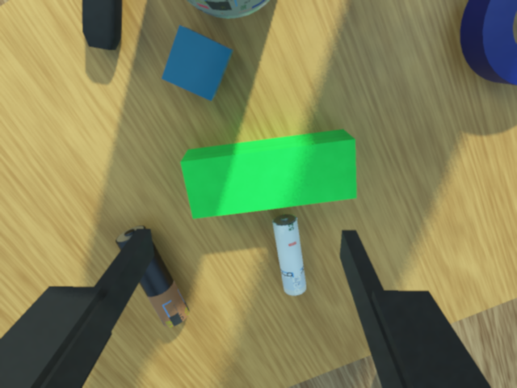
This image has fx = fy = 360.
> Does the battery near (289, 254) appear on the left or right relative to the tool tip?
right
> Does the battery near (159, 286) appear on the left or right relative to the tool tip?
left
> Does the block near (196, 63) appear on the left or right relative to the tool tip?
left
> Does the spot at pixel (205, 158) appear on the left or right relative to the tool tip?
left
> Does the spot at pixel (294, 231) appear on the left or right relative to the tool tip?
right
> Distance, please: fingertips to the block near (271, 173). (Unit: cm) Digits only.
4.8
